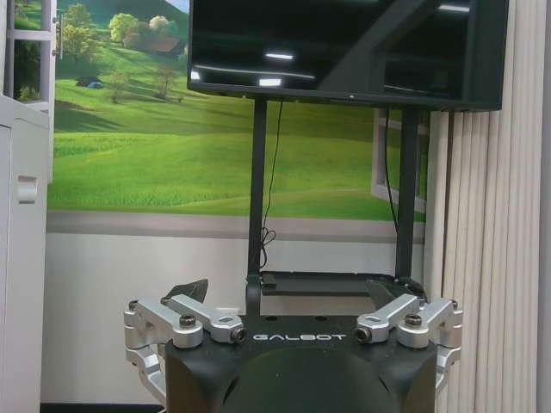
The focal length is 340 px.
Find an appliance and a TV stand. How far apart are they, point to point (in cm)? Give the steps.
Appliance: pixel (429, 53), depth ≈ 100.6 cm
TV stand: pixel (263, 283), depth ≈ 102.4 cm
Difference in the image plane ≈ 85.5 cm
Depth difference = 102.4 - 100.6 = 1.8 cm
Total distance = √(difference in the image plane² + depth difference²) = √(85.5² + 1.8²) = 85.5 cm
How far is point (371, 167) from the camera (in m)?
1.251
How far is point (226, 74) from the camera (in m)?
0.962
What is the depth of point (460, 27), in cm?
100.6
